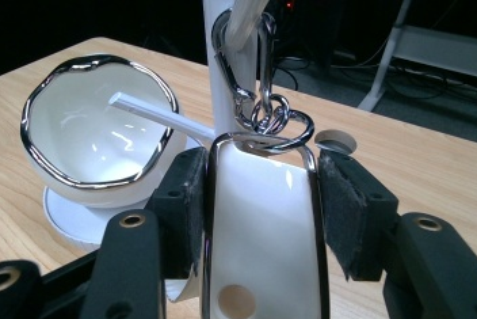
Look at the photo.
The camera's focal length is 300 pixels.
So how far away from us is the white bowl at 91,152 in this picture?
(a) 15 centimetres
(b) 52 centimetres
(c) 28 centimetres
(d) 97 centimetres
(c) 28 centimetres
